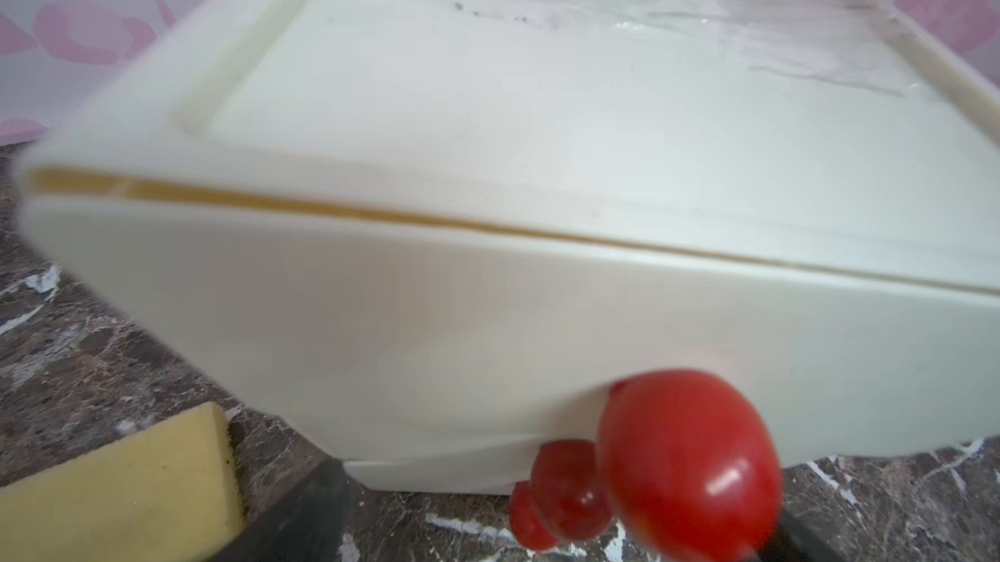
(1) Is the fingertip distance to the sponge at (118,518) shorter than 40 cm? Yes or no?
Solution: Yes
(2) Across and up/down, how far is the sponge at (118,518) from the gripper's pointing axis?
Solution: 19.2 cm to the left, 9.1 cm down
